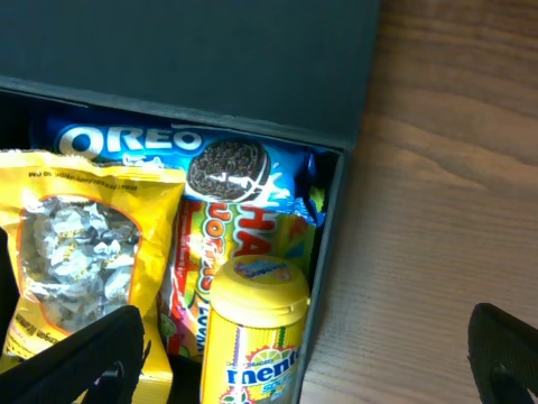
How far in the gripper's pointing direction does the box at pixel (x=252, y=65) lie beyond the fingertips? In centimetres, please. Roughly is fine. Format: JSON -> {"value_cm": 9}
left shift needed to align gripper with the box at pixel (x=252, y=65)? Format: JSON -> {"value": true}
